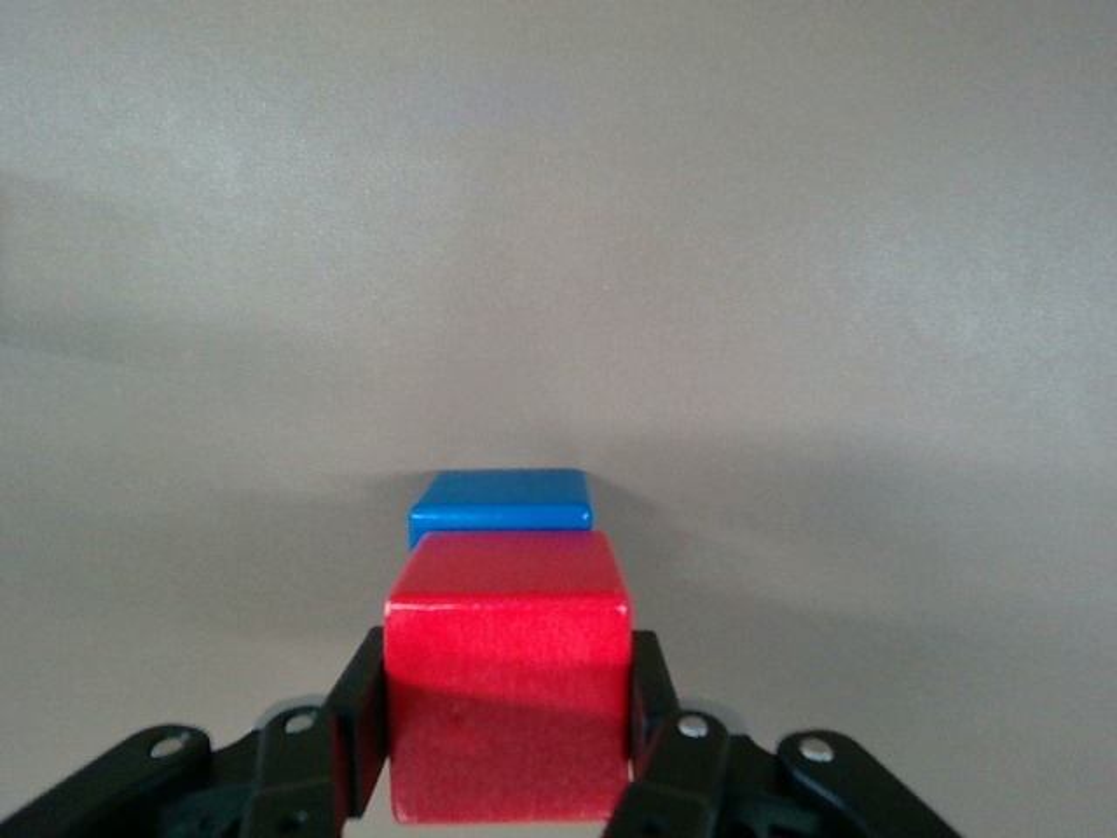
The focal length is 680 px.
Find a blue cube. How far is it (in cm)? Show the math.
Location: (510, 498)
Endpoints: (410, 512), (587, 493)
Size in the image = √((587 − 410)² + (512 − 493)²) = 178 px
Physical size ≈ 5.1 cm
Depth = focal length × physical size / size in the image = 680 × 5.1 / 178 = 19.5 cm
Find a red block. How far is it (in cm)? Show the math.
Location: (507, 624)
Endpoints: (388, 676), (629, 676)
Size in the image = 629 − 388 = 241 px
Physical size ≈ 4.9 cm
Depth = focal length × physical size / size in the image = 680 × 4.9 / 241 = 13.8 cm
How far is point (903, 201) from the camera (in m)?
0.22
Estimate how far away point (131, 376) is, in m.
0.22
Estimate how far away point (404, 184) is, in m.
0.21
